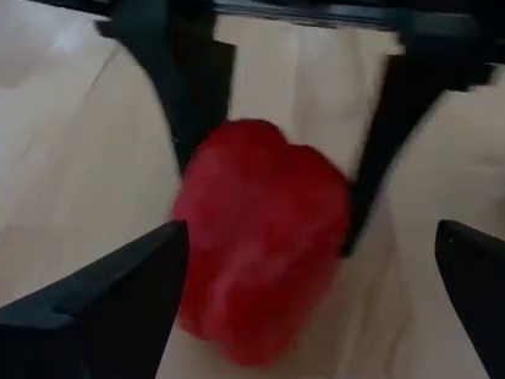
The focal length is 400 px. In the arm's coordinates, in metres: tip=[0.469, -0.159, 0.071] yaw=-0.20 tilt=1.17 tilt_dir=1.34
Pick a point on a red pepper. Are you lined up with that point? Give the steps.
Red pepper: at (261, 206)
Going straight down, the gripper lands at: (310, 275)
Error right in the image ≈ -0.016 m
Error up in the image ≈ 0.016 m
Image right, in the arm's axes = (cos(yaw), sin(yaw)) = (cos(-0.20), sin(-0.20)) = (0.980, -0.199)
Image up, in the arm's axes = (-sin(yaw), cos(yaw)) = (0.199, 0.980)
Move = error right × image right + error up × image up = -0.016 × (0.980, -0.199) + 0.016 × (0.199, 0.980) = (-0.012, 0.019) m
New position = tip + move = (0.469, -0.159) + (-0.012, 0.019) = (0.457, -0.140) m
Length of the move = √((-0.012)² + 0.019²) = 0.022 m
Lined up (within 0.02 m)? 0.022 ≥ 0.02, so no
